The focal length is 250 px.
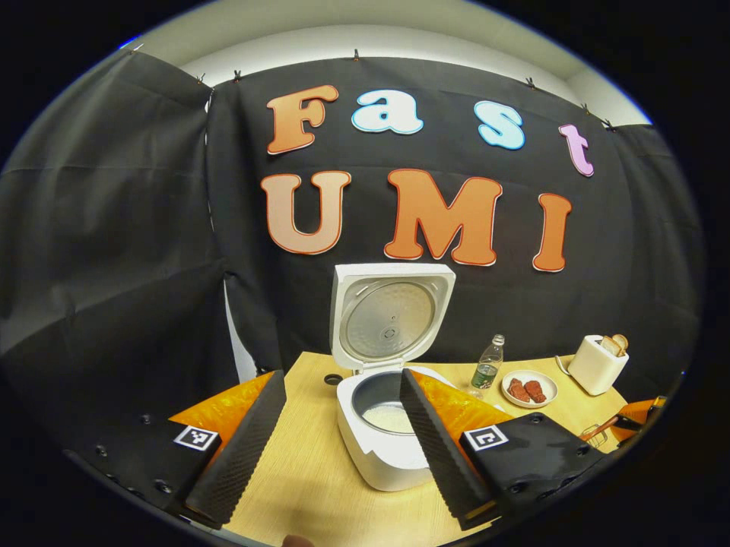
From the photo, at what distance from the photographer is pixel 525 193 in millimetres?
618

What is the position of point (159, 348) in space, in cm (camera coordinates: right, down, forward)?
(-60.8, 25.7, 49.8)

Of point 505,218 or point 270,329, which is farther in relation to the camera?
point 270,329

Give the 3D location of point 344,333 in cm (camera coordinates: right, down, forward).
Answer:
(-3.3, 11.6, 40.3)

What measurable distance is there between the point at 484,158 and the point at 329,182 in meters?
0.50

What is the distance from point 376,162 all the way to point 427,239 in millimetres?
310

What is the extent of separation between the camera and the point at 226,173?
745 millimetres

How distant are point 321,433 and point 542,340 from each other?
0.83m

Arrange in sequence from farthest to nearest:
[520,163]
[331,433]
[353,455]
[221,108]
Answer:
[221,108] > [520,163] > [331,433] > [353,455]

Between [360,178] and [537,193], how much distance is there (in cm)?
59.3

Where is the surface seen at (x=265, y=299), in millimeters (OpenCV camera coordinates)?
(-395, 120, 907)

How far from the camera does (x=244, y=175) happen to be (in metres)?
0.76

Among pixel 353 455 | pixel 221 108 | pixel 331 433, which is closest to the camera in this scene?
pixel 353 455

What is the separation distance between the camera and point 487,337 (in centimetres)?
74.1

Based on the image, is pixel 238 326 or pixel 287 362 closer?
pixel 238 326

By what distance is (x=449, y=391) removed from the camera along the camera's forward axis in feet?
0.36

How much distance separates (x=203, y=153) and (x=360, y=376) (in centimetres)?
103.3

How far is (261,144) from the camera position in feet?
2.33

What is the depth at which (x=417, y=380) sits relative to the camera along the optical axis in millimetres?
127

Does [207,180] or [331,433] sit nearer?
[331,433]

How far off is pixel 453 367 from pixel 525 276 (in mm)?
416

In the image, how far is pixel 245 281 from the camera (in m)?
0.87

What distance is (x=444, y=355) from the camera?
0.78 meters
